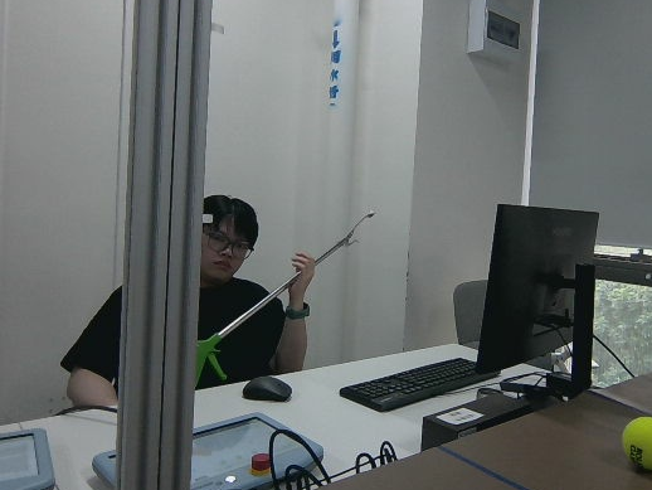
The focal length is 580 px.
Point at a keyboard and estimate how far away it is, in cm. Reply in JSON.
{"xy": [404, 388], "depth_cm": 133.5}
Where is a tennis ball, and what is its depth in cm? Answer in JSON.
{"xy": [647, 438], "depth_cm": 77.7}
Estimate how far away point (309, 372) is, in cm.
146.9
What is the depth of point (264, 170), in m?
2.668
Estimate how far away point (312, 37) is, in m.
2.801
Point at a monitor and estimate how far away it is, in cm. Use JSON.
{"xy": [541, 282], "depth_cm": 123.0}
